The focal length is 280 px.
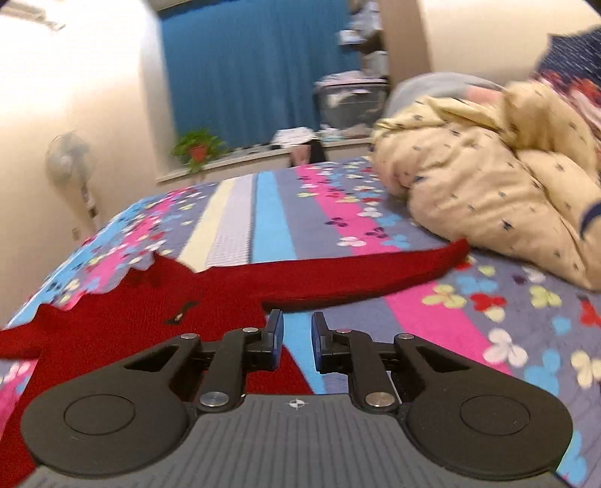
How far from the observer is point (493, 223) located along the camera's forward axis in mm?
457

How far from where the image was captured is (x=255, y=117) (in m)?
2.40

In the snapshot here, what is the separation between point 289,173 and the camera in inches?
57.33

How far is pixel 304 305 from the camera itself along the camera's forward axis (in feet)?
1.46

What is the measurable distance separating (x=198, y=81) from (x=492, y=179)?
2621 mm

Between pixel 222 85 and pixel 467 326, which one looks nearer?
pixel 467 326

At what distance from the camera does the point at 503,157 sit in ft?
1.49

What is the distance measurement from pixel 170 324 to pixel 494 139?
2.462 ft

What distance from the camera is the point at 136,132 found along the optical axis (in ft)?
5.77

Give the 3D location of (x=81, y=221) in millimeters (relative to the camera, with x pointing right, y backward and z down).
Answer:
(-1794, -1834, -249)

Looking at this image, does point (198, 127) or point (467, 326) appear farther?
point (198, 127)

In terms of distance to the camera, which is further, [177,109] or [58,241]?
[177,109]

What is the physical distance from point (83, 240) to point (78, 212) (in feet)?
0.78

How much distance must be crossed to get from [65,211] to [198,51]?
6.077 feet

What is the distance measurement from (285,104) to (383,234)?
2.18 m

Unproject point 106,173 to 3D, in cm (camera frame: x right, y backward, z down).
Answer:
(-152.1, -181.3, -62.0)

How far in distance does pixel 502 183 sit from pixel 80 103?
265.7 centimetres

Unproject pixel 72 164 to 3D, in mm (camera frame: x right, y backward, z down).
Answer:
(-1603, -1464, -622)

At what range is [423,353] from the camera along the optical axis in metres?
0.08

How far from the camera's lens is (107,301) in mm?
509

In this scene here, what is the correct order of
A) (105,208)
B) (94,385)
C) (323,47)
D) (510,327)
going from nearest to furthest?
(94,385) → (510,327) → (105,208) → (323,47)

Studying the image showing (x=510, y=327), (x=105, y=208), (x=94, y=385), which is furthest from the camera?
(x=105, y=208)

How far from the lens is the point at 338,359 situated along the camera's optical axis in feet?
0.29
